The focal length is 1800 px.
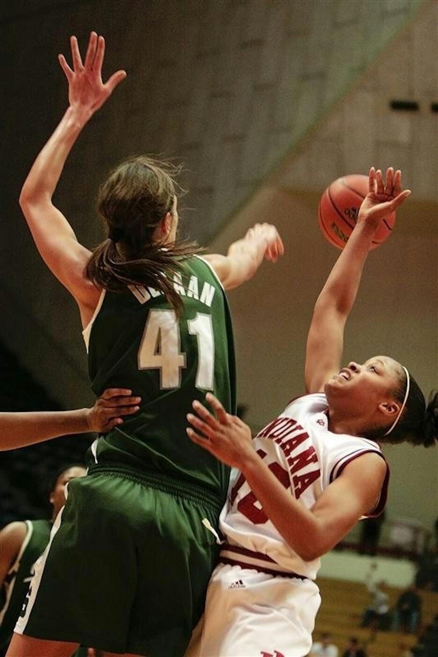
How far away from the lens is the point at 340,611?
19.8m

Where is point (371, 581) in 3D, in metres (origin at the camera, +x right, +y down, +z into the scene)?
(1.67, 2.78, 19.74)

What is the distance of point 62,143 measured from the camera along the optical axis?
5.04 m

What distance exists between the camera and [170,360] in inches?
178

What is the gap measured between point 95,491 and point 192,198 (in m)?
12.5

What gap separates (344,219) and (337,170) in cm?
1025

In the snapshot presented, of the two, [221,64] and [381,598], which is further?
[381,598]

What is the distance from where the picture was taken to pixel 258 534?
4.38 m

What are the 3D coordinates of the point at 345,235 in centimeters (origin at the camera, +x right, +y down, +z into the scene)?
(47, -35, 669)

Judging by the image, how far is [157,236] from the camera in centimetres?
471

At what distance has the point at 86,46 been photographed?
52.3 feet

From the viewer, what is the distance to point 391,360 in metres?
5.07

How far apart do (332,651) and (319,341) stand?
1352 centimetres

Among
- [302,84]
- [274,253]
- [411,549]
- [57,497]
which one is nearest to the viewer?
[274,253]

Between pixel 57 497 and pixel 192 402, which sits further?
pixel 57 497

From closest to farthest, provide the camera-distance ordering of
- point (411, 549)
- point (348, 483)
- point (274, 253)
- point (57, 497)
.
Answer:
point (348, 483) < point (274, 253) < point (57, 497) < point (411, 549)

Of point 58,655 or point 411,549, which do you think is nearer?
point 58,655

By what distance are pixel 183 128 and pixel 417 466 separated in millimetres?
5080

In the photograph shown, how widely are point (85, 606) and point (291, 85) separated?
1272 centimetres

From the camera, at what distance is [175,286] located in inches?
183

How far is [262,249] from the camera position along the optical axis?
6387 millimetres

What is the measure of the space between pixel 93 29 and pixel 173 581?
12097 mm

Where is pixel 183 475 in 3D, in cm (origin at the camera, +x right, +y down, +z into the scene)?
(-9, 36, 446)
